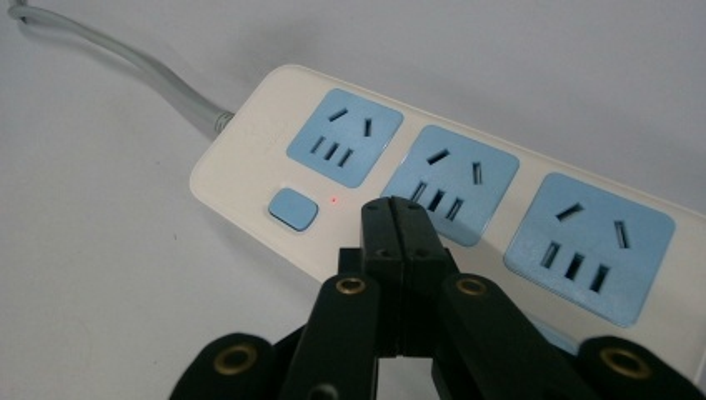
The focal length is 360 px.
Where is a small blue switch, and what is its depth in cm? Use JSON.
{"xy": [292, 207], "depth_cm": 12.4}
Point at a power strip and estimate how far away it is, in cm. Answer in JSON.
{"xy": [590, 249], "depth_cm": 9.8}
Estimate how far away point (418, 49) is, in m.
0.174
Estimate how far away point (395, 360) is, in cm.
11.3
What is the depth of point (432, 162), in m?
0.122
